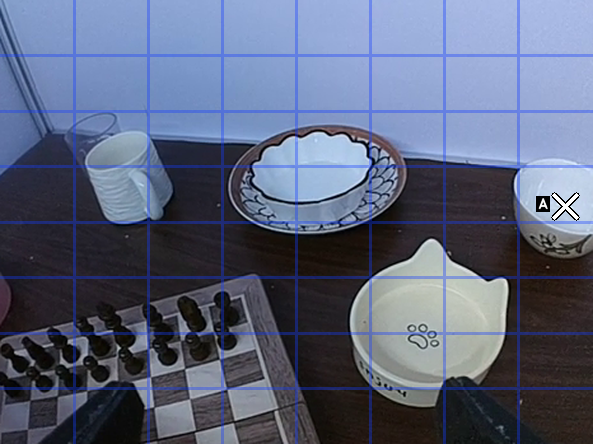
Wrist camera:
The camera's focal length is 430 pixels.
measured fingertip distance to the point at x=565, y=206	43 centimetres
